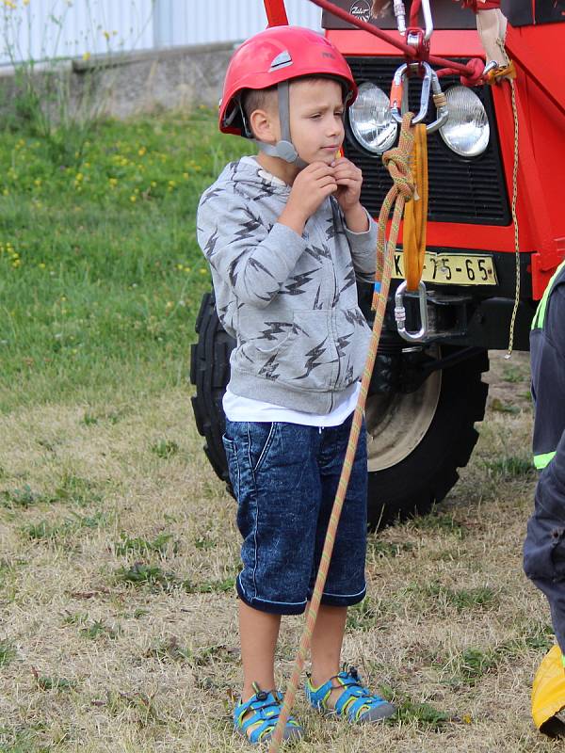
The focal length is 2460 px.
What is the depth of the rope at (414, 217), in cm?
514.8
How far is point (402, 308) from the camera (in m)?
5.52
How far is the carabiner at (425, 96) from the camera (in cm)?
494.5
